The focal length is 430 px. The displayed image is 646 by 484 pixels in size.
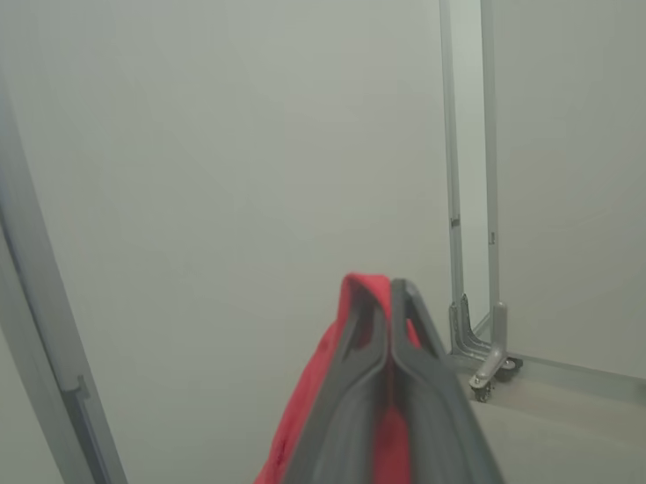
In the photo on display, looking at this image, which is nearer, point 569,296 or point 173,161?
point 173,161

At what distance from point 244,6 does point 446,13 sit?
590 millimetres

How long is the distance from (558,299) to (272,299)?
0.74 meters

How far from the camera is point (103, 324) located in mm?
611

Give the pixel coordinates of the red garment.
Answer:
[292, 444]

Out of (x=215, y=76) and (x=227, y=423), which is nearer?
(x=215, y=76)

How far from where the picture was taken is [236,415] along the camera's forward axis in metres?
0.79

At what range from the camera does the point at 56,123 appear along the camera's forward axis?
1.761 feet

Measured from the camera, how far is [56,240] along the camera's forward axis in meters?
0.56

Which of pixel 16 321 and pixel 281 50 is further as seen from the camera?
pixel 281 50

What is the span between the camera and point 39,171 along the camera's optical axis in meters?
0.53

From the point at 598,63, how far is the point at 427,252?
0.61 meters

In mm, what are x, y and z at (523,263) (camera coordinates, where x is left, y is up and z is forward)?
(-528, -61, 1085)

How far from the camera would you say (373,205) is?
966mm

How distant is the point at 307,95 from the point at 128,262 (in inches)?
15.87

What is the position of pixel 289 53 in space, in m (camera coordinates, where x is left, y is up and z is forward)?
(0.055, 0.320, 0.746)

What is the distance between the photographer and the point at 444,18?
3.397 ft

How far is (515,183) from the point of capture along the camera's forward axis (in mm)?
1031
